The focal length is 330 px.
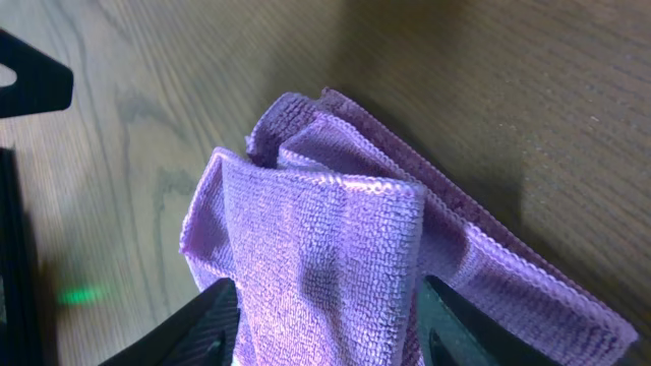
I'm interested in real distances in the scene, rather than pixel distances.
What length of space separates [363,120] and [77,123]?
0.302 meters

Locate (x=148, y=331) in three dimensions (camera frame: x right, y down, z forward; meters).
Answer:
(-0.110, 0.095, 0.207)

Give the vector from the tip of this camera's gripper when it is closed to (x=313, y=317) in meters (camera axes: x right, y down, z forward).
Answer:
(-0.003, 0.010, 0.014)

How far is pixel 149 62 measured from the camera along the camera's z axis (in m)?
0.277

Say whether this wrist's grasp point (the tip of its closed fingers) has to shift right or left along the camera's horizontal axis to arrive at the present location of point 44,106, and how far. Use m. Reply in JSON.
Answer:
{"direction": "left", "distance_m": 0.096}

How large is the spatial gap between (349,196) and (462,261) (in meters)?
0.045

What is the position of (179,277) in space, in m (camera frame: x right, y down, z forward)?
(-0.089, 0.059, 0.204)

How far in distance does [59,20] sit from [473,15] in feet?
1.554

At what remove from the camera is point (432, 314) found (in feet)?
0.251

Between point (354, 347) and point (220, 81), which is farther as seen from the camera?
point (220, 81)

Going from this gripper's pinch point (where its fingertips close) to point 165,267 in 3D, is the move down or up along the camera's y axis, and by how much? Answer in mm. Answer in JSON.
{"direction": "down", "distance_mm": 21}

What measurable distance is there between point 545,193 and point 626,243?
0.028 meters

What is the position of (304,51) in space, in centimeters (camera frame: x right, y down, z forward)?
(-1.1, -7.8, 19.6)

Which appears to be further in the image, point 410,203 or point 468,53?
point 468,53

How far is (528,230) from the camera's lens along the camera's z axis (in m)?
0.124

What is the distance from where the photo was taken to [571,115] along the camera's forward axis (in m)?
0.125

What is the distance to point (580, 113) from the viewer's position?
0.407 feet

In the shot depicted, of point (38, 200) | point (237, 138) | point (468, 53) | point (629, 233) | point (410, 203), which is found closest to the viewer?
point (410, 203)

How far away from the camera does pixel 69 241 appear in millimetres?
275

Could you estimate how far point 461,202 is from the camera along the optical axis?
132mm

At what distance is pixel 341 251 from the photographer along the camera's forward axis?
0.102m

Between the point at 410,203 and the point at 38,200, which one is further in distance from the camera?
the point at 38,200

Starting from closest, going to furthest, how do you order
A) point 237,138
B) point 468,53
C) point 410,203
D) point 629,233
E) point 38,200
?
point 410,203 < point 629,233 < point 468,53 < point 237,138 < point 38,200

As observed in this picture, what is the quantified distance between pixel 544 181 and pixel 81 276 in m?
0.311

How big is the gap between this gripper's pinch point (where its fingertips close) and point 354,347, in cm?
1.9

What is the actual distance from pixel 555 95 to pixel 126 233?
270 millimetres

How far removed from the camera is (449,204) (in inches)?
5.21
